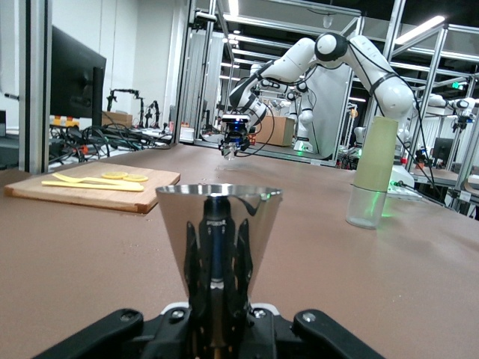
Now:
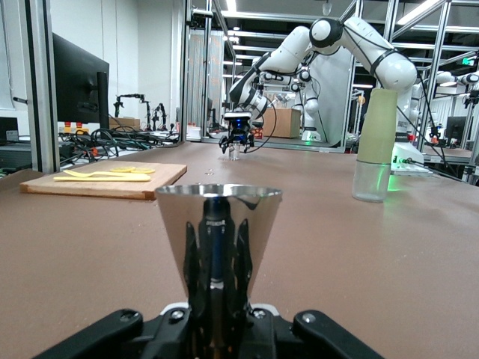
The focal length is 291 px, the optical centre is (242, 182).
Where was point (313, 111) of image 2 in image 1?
[308, 122]
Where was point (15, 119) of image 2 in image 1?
[3, 112]
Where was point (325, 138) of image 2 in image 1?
[317, 150]
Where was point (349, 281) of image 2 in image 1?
[347, 325]
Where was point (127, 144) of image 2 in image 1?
[119, 143]
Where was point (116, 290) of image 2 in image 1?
hidden
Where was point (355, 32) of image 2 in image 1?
[360, 51]
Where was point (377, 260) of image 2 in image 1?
[374, 300]
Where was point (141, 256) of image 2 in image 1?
[133, 284]
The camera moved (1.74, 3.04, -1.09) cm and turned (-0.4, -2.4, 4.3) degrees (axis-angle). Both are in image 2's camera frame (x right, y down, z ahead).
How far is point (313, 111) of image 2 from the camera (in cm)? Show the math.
Same point in image 1: (308, 122)
Lens distortion: small
With the camera's turn undone = (308, 122) rotated by (0.4, 2.4, -4.3) degrees = (316, 114)
Shift in x = 316 − 313 = 3 px, too small to triangulate
Depth by eye ≈ 307.6 cm
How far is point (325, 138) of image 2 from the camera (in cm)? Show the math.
Same point in image 1: (317, 150)
Lens distortion: small
With the camera's turn undone = (317, 150) rotated by (0.4, 2.4, -4.3) degrees = (327, 141)
Shift in y = 141 − 138 = 3 px, too small to triangulate
Depth by eye ≈ 307.5 cm
